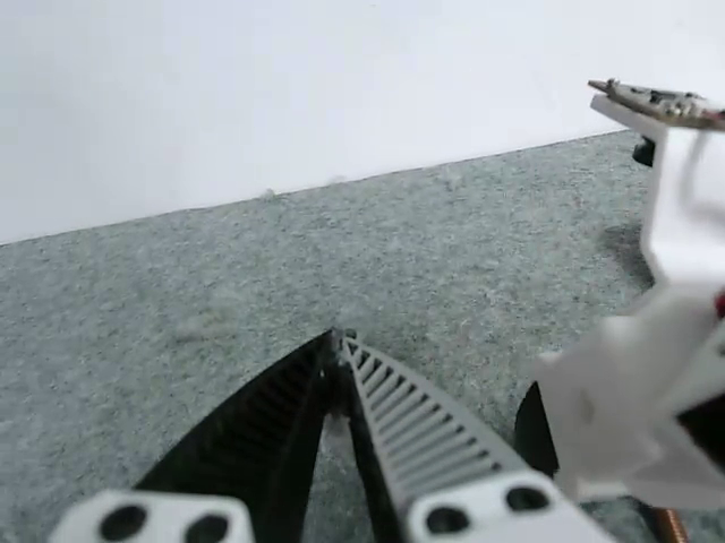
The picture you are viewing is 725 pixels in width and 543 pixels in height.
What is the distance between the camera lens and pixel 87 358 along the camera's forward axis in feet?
1.063

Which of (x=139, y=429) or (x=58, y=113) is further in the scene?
(x=58, y=113)

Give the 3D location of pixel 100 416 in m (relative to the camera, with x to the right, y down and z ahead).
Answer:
(-0.145, 0.080, 0.284)

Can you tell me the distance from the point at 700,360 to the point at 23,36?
18.14 inches

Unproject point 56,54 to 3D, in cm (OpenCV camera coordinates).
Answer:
(-23.1, -16.4, 38.5)

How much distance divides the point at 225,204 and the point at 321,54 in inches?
6.18

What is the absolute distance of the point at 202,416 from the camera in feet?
0.899

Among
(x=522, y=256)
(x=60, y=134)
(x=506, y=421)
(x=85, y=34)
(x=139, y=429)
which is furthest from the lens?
(x=60, y=134)

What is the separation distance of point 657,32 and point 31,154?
542 mm

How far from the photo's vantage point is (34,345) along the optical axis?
1.121 ft

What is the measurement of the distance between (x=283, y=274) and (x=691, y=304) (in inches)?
11.20

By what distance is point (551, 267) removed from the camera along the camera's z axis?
33.5 centimetres

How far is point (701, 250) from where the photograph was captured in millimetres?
134

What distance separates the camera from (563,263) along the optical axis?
0.338 m

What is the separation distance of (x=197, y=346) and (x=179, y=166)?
0.649 feet

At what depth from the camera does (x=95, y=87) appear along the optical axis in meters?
0.402

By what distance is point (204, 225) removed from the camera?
442 millimetres

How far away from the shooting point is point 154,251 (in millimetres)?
418

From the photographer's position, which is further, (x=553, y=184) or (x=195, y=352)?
(x=553, y=184)

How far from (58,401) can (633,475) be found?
30.0cm

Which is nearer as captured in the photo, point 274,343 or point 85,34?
point 274,343

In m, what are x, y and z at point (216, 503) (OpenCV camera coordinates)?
(-0.021, 0.033, 0.074)

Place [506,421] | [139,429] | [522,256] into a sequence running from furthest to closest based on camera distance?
1. [522,256]
2. [139,429]
3. [506,421]
